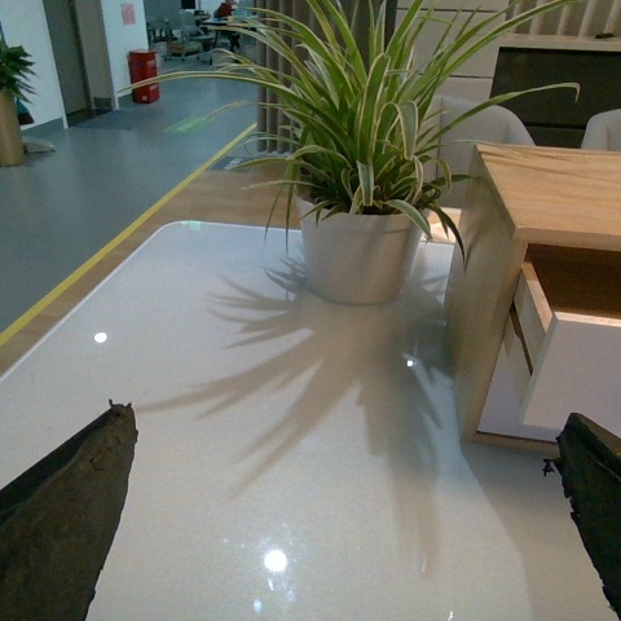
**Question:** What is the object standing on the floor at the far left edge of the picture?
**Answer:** A potted plant

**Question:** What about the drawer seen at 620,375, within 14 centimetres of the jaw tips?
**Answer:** No

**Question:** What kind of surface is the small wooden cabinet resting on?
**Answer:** A glossy white tabletop

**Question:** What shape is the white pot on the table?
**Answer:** It is round, tapering slightly towards the bottom.

